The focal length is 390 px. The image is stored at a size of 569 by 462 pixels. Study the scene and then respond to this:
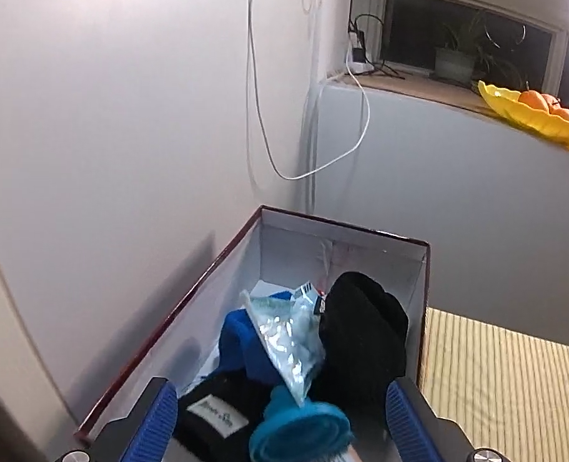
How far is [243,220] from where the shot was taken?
502mm

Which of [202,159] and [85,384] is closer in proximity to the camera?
[85,384]

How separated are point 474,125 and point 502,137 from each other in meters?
0.057

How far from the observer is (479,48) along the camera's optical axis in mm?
1099

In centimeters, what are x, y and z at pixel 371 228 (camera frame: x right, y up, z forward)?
(17.5, 0.8, 76.8)

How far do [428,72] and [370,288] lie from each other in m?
1.168

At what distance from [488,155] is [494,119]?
7.2 cm

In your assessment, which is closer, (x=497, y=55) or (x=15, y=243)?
(x=15, y=243)

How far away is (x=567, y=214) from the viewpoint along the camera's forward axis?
2.001ft

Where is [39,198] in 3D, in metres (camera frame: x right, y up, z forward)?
(-0.131, 0.022, 0.178)

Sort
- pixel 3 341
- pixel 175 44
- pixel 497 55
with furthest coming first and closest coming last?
pixel 497 55
pixel 175 44
pixel 3 341

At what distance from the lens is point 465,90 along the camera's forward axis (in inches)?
37.87

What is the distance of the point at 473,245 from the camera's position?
71.0 cm

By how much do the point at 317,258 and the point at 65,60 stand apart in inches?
12.86

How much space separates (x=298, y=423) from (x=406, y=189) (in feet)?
1.939

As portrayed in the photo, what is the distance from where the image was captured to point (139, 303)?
0.297 meters

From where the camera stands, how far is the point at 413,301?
1.213 feet

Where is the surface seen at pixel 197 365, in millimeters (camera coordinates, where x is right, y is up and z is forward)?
(-81, -123, 335)

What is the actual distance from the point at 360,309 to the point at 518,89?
1226 millimetres

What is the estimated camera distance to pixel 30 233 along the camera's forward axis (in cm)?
17.5

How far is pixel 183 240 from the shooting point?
35.5cm

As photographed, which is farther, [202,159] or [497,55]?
[497,55]

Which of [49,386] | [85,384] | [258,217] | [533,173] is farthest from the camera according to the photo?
[533,173]
